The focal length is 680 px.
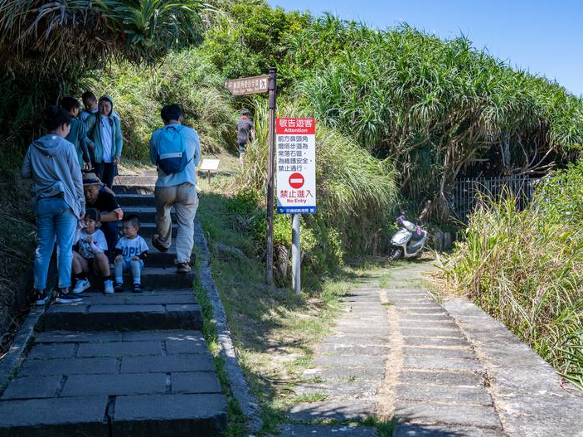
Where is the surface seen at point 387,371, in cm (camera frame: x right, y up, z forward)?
(65, -103, 462)

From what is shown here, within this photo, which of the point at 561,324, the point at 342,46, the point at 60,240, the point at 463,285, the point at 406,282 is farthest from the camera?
the point at 342,46

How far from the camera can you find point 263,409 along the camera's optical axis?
3.81 meters

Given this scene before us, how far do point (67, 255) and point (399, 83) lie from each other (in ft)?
32.9

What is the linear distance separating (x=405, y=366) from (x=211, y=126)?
1057cm

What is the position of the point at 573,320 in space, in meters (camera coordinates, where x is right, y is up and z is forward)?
(2.50, -0.91, 6.16)

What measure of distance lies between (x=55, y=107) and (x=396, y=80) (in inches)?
379

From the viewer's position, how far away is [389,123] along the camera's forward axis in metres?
14.0

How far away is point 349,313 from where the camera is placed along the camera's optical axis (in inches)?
288

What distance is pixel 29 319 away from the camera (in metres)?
4.85

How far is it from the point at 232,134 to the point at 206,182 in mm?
4210

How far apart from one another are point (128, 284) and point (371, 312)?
2676 mm

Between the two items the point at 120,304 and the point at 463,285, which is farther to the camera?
the point at 463,285

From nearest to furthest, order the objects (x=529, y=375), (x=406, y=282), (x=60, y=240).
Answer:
(x=529, y=375)
(x=60, y=240)
(x=406, y=282)

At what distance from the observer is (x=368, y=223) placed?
1231 cm

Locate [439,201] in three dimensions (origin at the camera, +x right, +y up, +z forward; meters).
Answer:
(3.21, 0.38, 14.86)

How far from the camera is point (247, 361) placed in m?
4.87

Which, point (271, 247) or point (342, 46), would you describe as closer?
point (271, 247)

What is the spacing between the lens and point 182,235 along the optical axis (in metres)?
6.19

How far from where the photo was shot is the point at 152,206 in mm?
8142

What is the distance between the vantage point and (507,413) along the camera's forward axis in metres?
3.64

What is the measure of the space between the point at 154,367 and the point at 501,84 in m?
12.1

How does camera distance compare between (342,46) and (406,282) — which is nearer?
(406,282)
